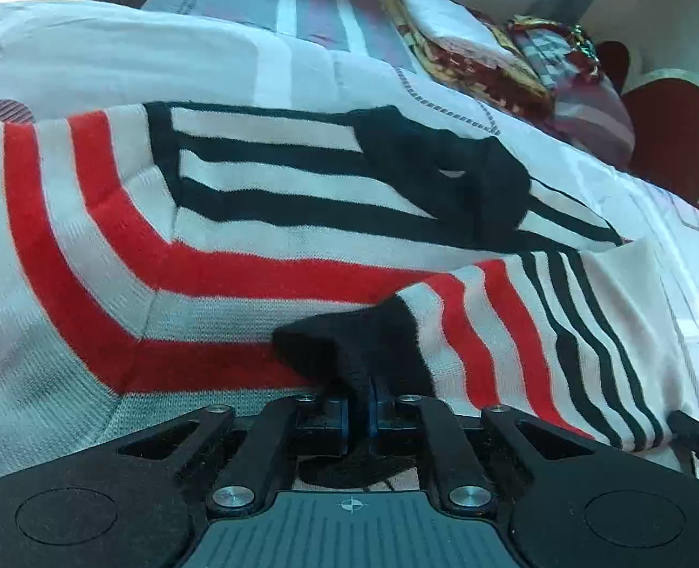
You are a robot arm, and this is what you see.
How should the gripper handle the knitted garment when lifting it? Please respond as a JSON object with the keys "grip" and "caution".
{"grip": "Pinch a fold of the fabric gently but securely", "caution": "Lift slowly to avoid snagging or stretching the knit"}
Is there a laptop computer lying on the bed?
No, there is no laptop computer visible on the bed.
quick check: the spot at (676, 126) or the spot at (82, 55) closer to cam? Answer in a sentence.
It's the spot at (82, 55).
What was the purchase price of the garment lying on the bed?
Cannot be determined from the photo.
